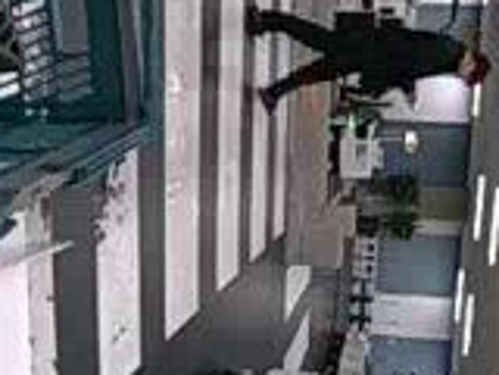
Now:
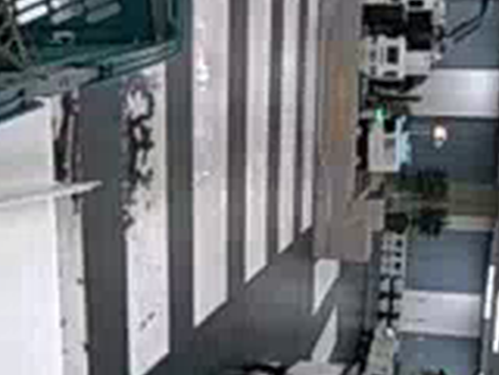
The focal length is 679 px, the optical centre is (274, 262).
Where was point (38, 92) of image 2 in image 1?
[12, 208]
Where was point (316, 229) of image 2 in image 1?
[288, 236]
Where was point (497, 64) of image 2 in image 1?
[467, 70]
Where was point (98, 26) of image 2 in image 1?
[70, 105]
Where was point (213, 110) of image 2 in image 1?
[185, 123]
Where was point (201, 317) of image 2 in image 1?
[172, 329]
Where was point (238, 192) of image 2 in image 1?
[210, 202]
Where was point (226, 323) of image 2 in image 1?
[197, 333]
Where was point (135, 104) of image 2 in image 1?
hidden
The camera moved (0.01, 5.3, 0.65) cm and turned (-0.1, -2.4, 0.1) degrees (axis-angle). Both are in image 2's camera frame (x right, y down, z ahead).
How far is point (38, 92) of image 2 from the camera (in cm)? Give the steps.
In image 1: (12, 208)
Lens distortion: small
With the camera's turn undone = (12, 208) rotated by (0.1, 2.4, -0.1) degrees = (44, 208)
Disparity in y = 208 - 92 = 116 px
Pixels from centre = 208 - 262 = -54 px
Depth = (focal length * move down - pixels from centre * move ahead) / disparity = (679 * 5.3 - (-54) * 0.65) / 116 = (3598.7 - (-35.1)) / 116 = 3633.8 / 116 = 31.3 cm
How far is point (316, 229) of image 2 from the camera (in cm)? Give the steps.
In image 1: (288, 236)
Lens distortion: small
With the camera's turn undone = (288, 236) rotated by (0.1, 2.4, -0.1) degrees = (316, 235)
Disparity in y = 235 - 229 = 6 px, too small to triangulate
Depth: about 670.2 cm
